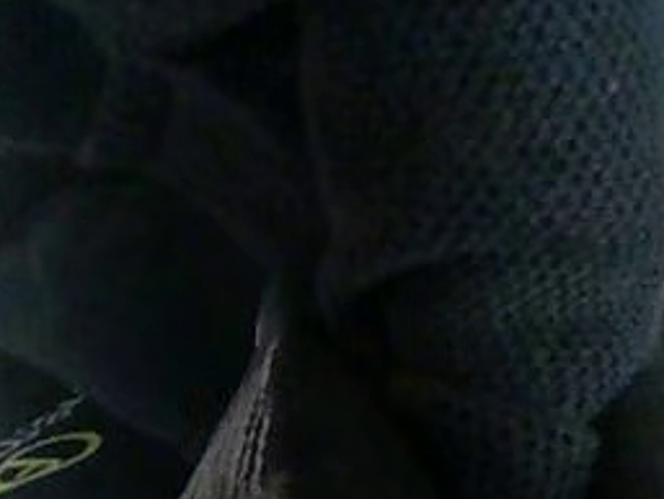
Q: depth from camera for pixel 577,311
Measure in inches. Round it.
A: 2 in
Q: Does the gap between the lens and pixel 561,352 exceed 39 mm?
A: Yes
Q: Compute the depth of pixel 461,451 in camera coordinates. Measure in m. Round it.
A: 0.06 m
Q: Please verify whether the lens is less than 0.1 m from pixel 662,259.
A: Yes
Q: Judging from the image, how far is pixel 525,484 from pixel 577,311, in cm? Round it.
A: 1 cm
